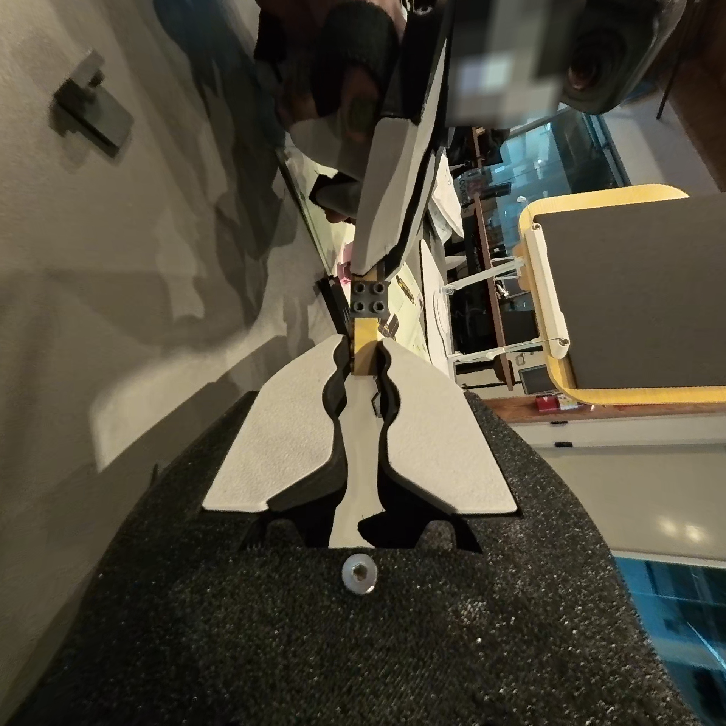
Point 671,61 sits 369 centimetres from the camera.
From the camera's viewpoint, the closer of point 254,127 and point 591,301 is point 254,127.
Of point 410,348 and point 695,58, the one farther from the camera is point 695,58.
